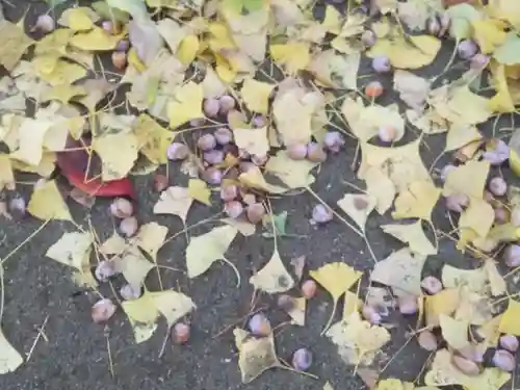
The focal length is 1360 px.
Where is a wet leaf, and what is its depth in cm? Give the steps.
Position in the image: (412, 237)
Opposite edges: (383, 225), (436, 251)
Span in the image = sqrt((436 - 383)**2 + (251 - 225)**2) = 59 px
True span ~ 5.9 cm
Depth = focal length * true span / span in the image = 1360 * 5.9 / 59 = 136.0 cm
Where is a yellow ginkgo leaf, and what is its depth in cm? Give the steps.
Position in the image: (408, 50)
Opposite edges: (368, 52), (439, 49)
Span in the image = sqrt((439 - 368)**2 + (52 - 49)**2) = 71 px
True span ~ 7.6 cm
Depth = focal length * true span / span in the image = 1360 * 7.6 / 71 = 145.6 cm
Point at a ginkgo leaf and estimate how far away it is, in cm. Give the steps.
Position in the image: (335, 281)
Opposite edges: (326, 330), (339, 262)
Span in the image = sqrt((339 - 326)**2 + (330 - 262)**2) = 69 px
True span ~ 6.7 cm
Depth = focal length * true span / span in the image = 1360 * 6.7 / 69 = 132.1 cm
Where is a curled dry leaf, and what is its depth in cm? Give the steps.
Position in the image: (255, 355)
Opposite edges: (243, 330), (260, 373)
Span in the image = sqrt((260 - 243)**2 + (373 - 330)**2) = 46 px
True span ~ 4.5 cm
Depth = focal length * true span / span in the image = 1360 * 4.5 / 46 = 133.0 cm
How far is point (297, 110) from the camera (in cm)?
140.0
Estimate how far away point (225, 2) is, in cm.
146.6
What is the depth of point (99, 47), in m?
1.442
